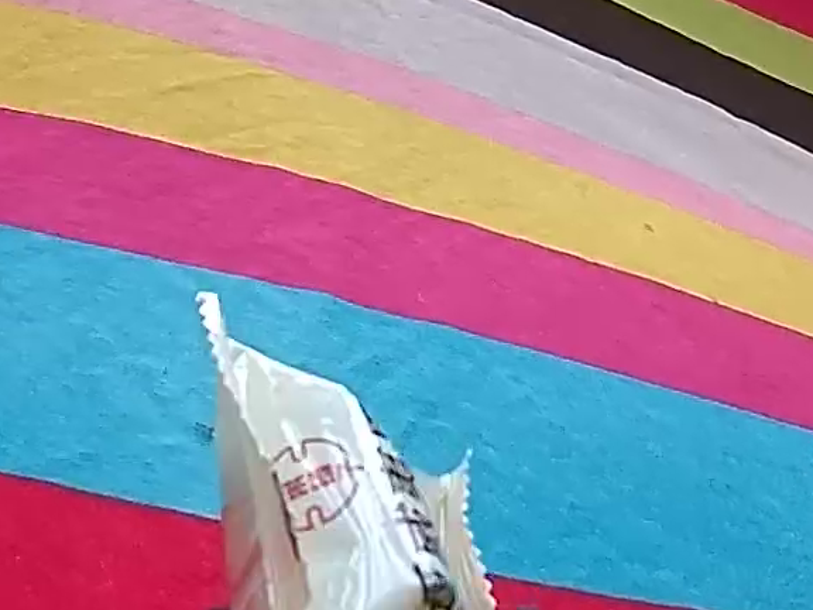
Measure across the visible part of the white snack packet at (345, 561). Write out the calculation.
Physical size ~ 3.1 cm
Edge pixels: (227, 577), (475, 545)
Size in pixels = sqrt((475 - 227)**2 + (577 - 545)**2) = 250 px
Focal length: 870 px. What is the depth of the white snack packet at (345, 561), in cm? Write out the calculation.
Distance from the camera = focal length * physical size / size in pixels = 870 * 3.1 / 250 = 10.8 cm
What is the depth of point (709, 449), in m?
0.211
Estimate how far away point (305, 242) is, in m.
0.212
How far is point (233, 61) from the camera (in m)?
0.244
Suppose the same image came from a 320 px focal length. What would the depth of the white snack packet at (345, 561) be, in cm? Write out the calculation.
Distance from the camera = focal length * physical size / size in pixels = 320 * 3.1 / 250 = 4.0 cm
